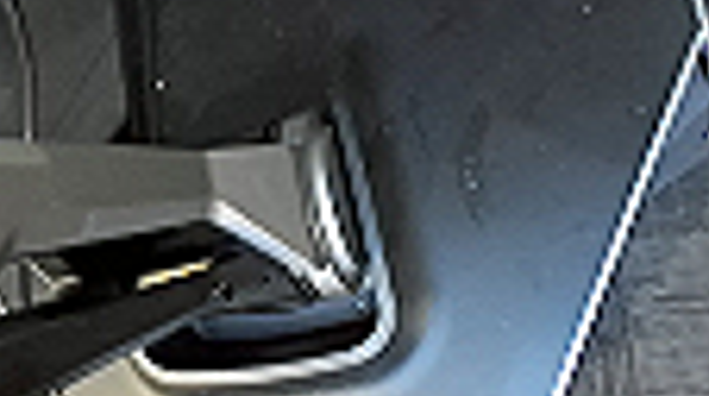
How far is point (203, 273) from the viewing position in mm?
255

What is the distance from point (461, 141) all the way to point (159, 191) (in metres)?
0.246

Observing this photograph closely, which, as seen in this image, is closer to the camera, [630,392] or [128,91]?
[128,91]

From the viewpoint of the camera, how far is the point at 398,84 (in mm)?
415

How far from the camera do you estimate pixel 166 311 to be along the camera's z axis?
0.217 m

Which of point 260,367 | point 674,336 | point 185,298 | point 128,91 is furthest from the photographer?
point 674,336

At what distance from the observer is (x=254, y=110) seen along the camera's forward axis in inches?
18.42

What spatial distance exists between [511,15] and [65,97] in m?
0.392

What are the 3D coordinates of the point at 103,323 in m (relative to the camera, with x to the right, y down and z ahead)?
(-0.086, 0.043, 0.178)

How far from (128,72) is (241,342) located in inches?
10.38

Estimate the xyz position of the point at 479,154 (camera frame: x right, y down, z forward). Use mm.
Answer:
(87, -31, 398)

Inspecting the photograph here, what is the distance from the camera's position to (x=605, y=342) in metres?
0.667

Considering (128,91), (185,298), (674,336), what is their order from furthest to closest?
(674,336) → (128,91) → (185,298)

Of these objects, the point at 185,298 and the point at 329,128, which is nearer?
the point at 185,298

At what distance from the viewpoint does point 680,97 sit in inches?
14.66

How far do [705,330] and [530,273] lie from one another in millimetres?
385

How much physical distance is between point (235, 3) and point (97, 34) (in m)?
0.132

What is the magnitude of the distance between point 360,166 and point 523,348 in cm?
16.5

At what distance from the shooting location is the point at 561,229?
383 millimetres

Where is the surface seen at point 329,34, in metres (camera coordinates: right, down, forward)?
(-0.020, -0.128, 0.432)

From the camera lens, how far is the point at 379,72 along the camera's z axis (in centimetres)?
41.9

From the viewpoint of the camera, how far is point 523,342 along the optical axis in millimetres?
383

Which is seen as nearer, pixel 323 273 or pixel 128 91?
pixel 323 273
